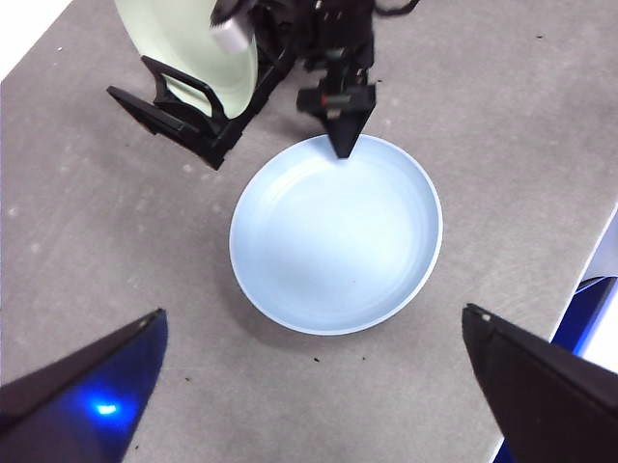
[request] Camera-to-spot at (437, 352) range? In cm, please. Roughly is fine.
[reply] Maybe 36 cm.
[request] Where along the depth axis is the spot at (47, 442), counting from the camera? In cm, please. Roughly is fine.
[reply] Maybe 8 cm.
[request] How far from the camera would you say the spot at (367, 259) is? In cm, please. Roughly is fine.
[reply] Roughly 40 cm from the viewpoint.
[request] Of the two, the spot at (149, 127) and the spot at (542, 241), which one is farther back?
[reply] It would be the spot at (149, 127).
[request] depth from camera for the spot at (569, 72)
In cm, please. Roughly is fine.
[reply] The spot at (569, 72) sits about 42 cm away.
[request] Estimate depth: the spot at (413, 432). In cm, please. Roughly is fine.
[reply] It's 35 cm away.
